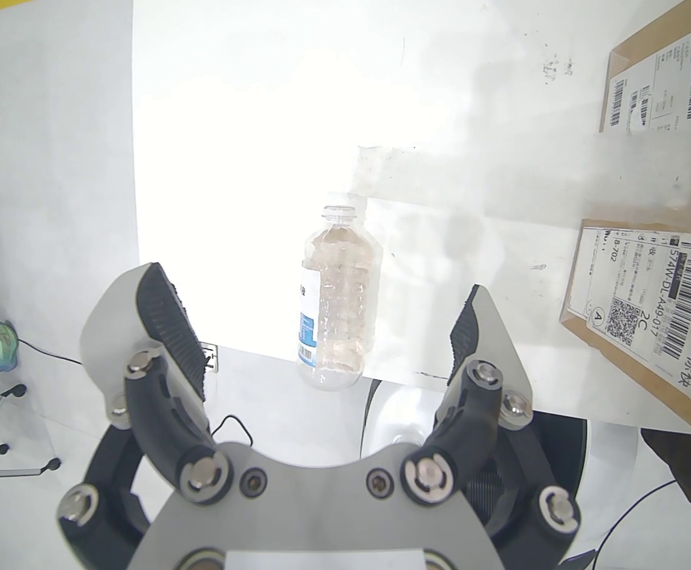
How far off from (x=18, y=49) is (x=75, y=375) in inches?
53.14

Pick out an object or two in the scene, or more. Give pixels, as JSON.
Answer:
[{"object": "clear plastic bottle", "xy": [337, 308]}]

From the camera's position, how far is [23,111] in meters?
0.923

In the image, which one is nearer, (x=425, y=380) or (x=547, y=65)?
(x=547, y=65)

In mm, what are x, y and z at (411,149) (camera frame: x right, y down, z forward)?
(60, -123, 269)

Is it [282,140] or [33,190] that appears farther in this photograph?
[33,190]

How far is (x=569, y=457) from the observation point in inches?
25.72

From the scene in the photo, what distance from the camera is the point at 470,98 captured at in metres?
0.251

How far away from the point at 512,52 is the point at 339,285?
0.240m

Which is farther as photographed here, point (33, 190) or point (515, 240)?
point (33, 190)

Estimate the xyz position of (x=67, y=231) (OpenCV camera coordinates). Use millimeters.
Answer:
(-1091, -207, 1039)

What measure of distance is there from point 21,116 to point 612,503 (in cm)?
217.4

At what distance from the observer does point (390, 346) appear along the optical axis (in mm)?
325

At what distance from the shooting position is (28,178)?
3.270 ft

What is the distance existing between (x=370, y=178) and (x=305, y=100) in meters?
0.095

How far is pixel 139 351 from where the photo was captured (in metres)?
0.088

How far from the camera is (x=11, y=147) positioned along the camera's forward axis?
968mm

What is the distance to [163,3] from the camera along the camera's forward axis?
0.845 feet
